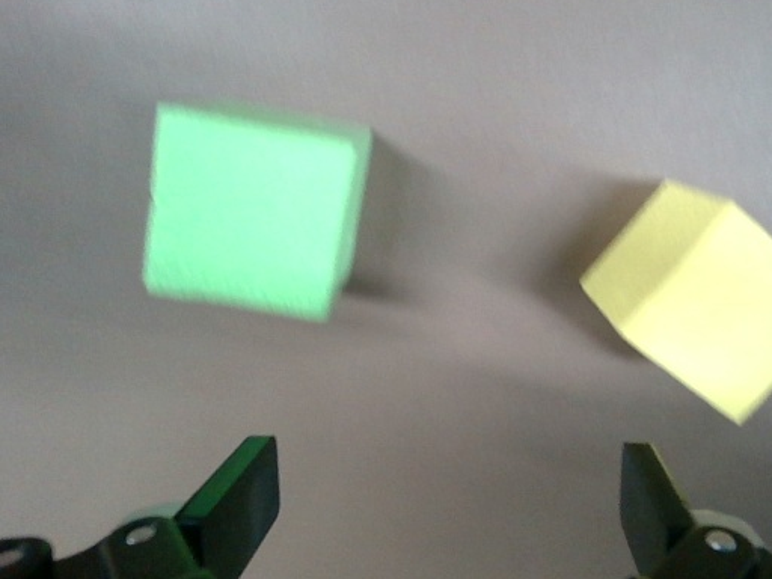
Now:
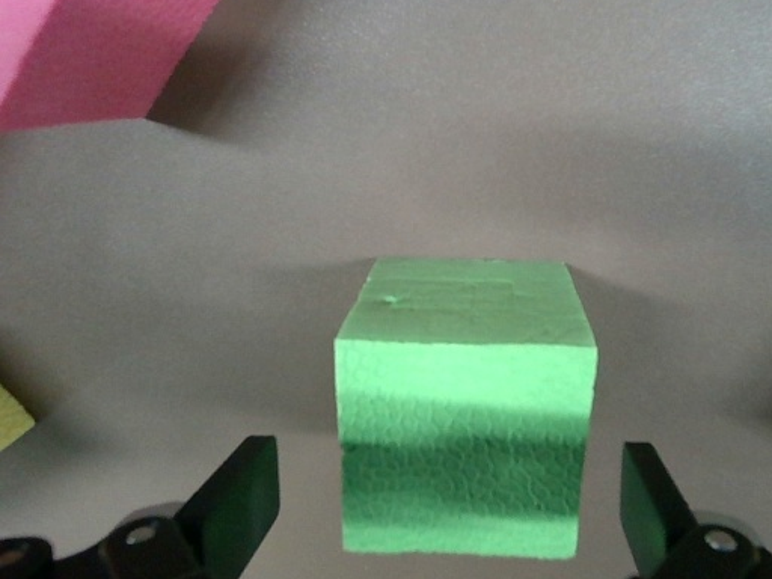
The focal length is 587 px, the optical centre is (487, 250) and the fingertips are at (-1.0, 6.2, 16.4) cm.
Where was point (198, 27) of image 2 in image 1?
out of view
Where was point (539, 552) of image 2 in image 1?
[297, 310]
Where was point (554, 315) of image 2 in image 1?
[335, 131]
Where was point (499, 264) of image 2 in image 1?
[316, 115]
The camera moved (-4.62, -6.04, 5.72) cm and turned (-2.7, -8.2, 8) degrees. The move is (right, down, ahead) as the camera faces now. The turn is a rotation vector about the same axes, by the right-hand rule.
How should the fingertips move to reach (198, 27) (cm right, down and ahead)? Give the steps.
In image 1: out of view, so can't triangulate
Depth ≈ 16.9 cm
Right of the camera = (x − centre x) × depth ÷ focal length = (198 − 487) × 16.9 ÷ 587 = -8.3 cm
Down from the camera = (y − centre y) × depth ÷ focal length = (27 − 250) × 16.9 ÷ 587 = -6.4 cm
From the fingertips = (right, down, depth) − fingertips = (-8.3, -6.4, 16.9) − (-1.0, 6.2, 16.4) = (-7.3, -12.6, 0.5) cm
Between the fingers? no
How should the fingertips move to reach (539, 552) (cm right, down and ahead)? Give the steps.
In image 1: (297, 310)
Lens distortion: small
Without the rotation = (297, 310) rotated by (2.7, 8.2, -8) degrees = (394, 300)
Disparity in y = 300 − 552 = -252 px
Pixels from centre = 300 − 250 = 50 px
Depth = (focal length × move down − pixels from centre × move ahead) ÷ disparity = (587 × (-6.04) − 50 × 5.72) ÷ (-252) = (-3545.48 − 286) ÷ (-252) = -3831.48 ÷ (-252) = 15.2 cm
Right of the camera = (x − centre x) × depth ÷ focal length = (539 − 487) × 15.2 ÷ 587 = 1.3 cm
Down from the camera = (y − centre y) × depth ÷ focal length = (552 − 250) × 15.2 ÷ 587 = 7.8 cm
From the fingertips = (right, down, depth) − fingertips = (1.3, 7.8, 15.2) − (-1.0, 6.2, 16.4) = (2.3, 1.6, -1.2) cm
Between the fingers? maybe
